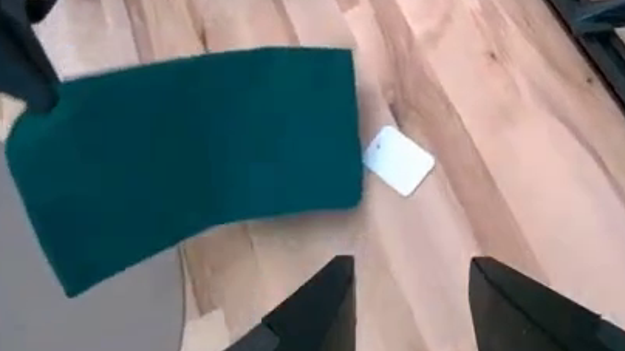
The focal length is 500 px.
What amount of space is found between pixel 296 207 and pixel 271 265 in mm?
49

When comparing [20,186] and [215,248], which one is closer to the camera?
[20,186]

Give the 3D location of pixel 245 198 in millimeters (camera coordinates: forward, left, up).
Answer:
(361, 46, -17)

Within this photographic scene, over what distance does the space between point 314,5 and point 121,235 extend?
25.5 centimetres

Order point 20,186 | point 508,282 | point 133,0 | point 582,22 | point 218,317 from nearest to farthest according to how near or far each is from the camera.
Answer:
point 508,282, point 20,186, point 582,22, point 218,317, point 133,0

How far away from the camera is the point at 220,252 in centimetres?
39.7

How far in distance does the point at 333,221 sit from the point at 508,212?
125 millimetres

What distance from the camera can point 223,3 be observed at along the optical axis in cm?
48.7

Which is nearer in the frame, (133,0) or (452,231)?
(452,231)

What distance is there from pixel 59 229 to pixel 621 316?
33.1 centimetres

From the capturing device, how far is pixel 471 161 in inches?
13.61

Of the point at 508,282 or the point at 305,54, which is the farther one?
the point at 305,54

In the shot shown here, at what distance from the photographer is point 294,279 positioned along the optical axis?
0.366 metres

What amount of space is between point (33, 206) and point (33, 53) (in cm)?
8.3

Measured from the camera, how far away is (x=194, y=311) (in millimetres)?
388

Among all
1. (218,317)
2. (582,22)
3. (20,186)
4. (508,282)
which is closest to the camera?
(508,282)

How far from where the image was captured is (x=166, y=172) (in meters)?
0.328

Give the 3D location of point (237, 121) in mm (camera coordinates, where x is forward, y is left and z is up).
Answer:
(345, 49, 36)

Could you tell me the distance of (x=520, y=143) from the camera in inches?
13.23

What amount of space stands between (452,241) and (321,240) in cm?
9.6

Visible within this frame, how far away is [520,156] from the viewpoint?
1.092ft

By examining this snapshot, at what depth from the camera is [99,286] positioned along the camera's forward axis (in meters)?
0.428

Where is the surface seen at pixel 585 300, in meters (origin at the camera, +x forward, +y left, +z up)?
(0.288, -0.168, -0.077)
